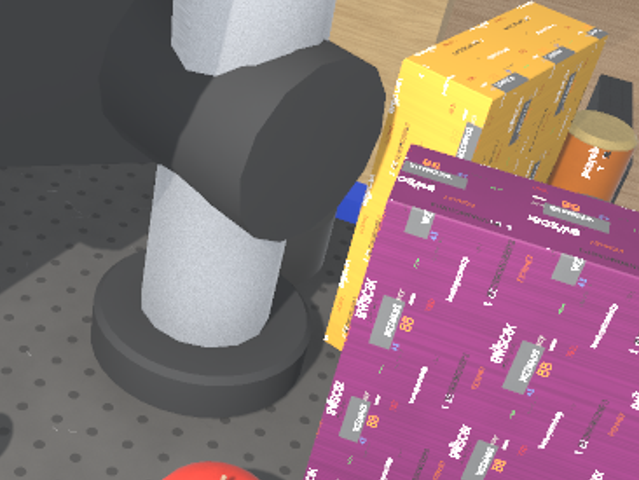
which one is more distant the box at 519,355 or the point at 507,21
the point at 507,21

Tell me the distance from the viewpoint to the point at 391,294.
48.3 cm

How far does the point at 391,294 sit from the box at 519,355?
6.7 cm

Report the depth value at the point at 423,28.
168.7 cm

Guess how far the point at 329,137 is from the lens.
52.5 cm

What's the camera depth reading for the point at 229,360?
59.3 cm

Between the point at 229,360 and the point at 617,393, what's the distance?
22.5 cm

